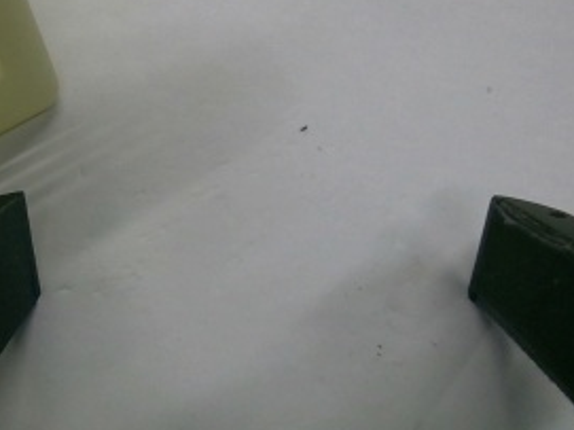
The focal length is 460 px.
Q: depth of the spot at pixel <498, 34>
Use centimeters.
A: The spot at pixel <498, 34> sits about 13.9 centimeters away.
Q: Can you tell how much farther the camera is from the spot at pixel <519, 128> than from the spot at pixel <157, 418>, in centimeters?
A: Roughly 4.2 centimeters farther from the camera.
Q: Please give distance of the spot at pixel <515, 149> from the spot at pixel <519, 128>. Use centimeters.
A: Roughly 0.7 centimeters.
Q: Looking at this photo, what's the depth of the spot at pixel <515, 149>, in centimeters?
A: Depth: 12.1 centimeters.
